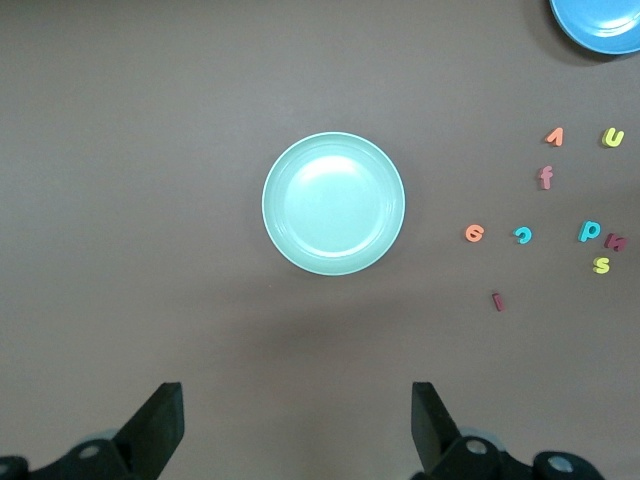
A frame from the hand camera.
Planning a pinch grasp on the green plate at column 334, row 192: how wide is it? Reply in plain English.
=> In reality, the green plate at column 334, row 192 is 19.7 centimeters wide.
